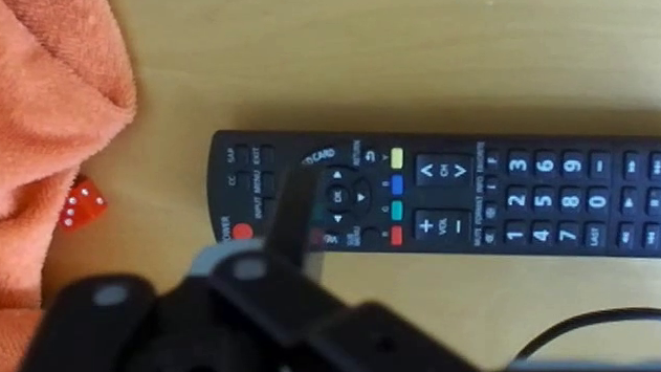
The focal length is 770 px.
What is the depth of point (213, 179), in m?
0.310
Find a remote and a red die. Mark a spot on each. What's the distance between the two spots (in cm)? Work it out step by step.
Remote: pixel (481, 195), depth ≈ 30.4 cm
Red die: pixel (85, 203), depth ≈ 33.0 cm
Offset in the image plane ≈ 16.7 cm
Depth offset = 33.0 − 30.4 = 2.6 cm
Total distance = √(offset in the image plane² + depth offset²) = √(16.7² + 2.6²) = 16.9 cm
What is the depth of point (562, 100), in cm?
32.0
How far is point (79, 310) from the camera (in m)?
0.103
